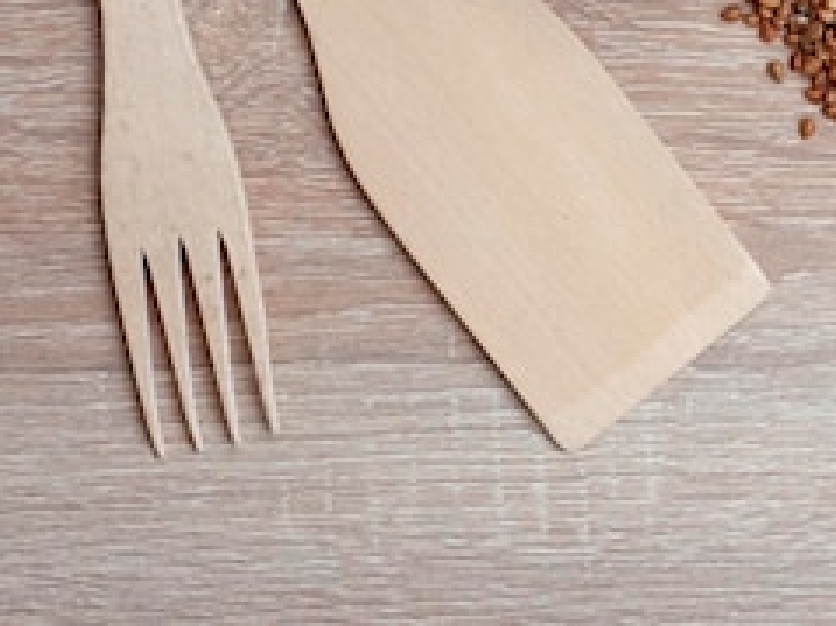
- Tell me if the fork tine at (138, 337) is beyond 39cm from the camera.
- yep
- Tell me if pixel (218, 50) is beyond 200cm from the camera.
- nope
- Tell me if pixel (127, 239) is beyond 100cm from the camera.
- nope
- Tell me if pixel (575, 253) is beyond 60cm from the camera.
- yep
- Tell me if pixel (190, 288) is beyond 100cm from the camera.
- nope
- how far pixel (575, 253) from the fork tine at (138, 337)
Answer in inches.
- 4.0in
